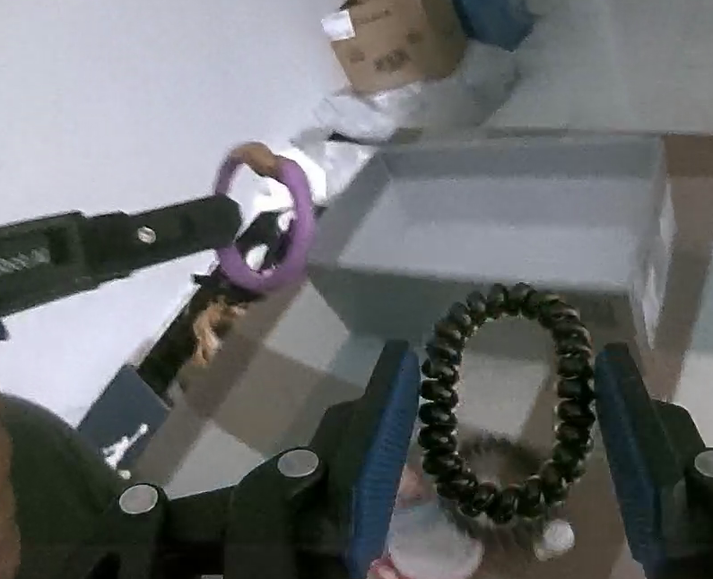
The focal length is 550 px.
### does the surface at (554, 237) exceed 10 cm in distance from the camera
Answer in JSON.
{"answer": true}

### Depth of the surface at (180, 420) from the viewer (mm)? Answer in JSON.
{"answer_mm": 363}

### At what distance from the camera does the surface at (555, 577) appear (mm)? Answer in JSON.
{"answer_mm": 191}

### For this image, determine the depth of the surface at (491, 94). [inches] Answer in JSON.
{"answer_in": 46.4}

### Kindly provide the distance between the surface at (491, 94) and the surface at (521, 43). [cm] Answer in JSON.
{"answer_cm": 33.9}

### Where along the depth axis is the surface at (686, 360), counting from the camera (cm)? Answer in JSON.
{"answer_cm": 21.8}

